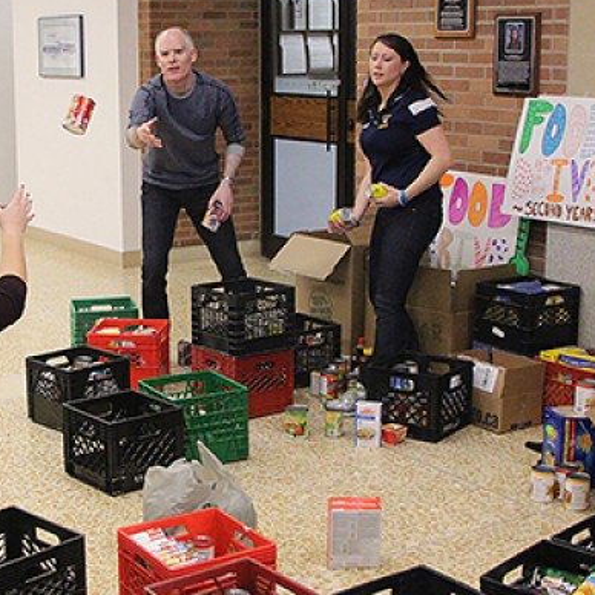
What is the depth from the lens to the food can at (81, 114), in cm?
839.8
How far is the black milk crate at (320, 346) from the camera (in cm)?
556.6
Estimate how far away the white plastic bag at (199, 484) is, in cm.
365.0
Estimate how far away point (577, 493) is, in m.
4.094
